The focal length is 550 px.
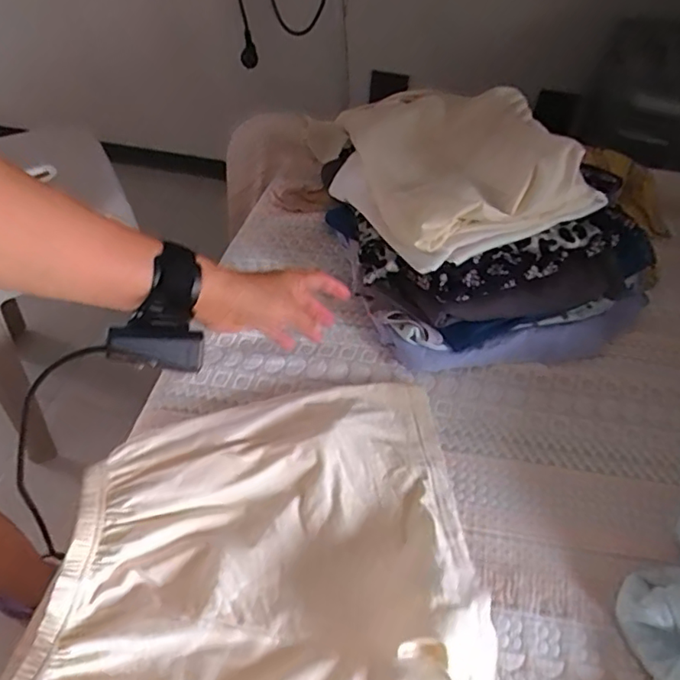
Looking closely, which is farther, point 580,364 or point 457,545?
point 580,364

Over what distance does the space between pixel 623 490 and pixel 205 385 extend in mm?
428

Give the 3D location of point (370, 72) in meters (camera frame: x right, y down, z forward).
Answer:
(0.067, -0.582, 1.202)

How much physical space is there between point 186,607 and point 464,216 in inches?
16.91

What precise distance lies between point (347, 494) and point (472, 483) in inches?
4.74

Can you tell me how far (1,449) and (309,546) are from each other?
3.309 ft

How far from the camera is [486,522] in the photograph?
0.497 m

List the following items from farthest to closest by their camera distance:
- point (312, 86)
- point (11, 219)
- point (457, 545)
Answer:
1. point (312, 86)
2. point (457, 545)
3. point (11, 219)

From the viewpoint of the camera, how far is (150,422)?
560 mm

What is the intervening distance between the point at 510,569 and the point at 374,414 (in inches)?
7.25

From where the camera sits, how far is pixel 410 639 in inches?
15.33

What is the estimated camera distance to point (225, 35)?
103.9cm

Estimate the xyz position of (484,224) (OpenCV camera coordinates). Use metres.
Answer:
(0.144, -0.116, 0.550)

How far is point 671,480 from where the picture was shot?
20.78 inches

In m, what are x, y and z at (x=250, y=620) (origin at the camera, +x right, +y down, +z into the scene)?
(-0.069, 0.219, 0.429)

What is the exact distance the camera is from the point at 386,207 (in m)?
0.599

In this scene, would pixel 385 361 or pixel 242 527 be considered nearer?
pixel 242 527

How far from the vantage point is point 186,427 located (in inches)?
21.46

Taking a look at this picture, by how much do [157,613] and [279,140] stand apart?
0.674m

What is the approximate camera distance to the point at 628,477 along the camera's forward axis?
20.86 inches

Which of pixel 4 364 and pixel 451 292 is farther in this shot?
pixel 4 364

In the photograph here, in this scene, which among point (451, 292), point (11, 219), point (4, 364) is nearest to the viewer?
point (11, 219)

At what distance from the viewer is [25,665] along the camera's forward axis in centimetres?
41.3
